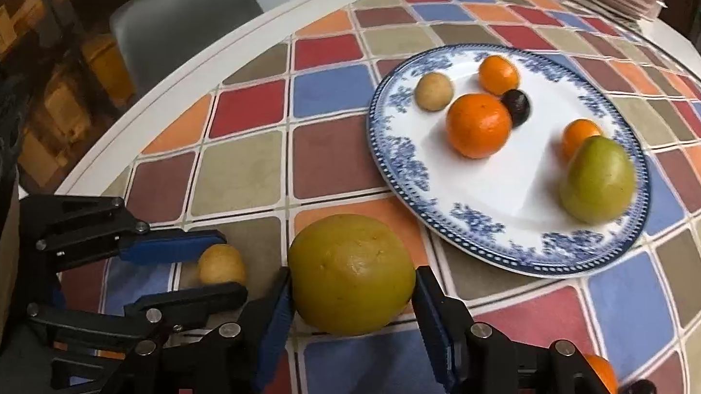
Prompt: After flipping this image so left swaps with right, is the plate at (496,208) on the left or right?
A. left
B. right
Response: A

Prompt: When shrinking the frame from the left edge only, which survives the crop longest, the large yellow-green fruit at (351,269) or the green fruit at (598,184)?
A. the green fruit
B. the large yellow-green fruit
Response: A

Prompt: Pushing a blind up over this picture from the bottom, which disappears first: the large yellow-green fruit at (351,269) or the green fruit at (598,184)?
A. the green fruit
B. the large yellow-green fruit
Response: B

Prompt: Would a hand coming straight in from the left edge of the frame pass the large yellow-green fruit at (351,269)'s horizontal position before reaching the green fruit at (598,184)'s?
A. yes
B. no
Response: A

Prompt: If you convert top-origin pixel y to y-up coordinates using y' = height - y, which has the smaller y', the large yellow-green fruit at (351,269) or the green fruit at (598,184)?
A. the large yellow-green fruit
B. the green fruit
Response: A

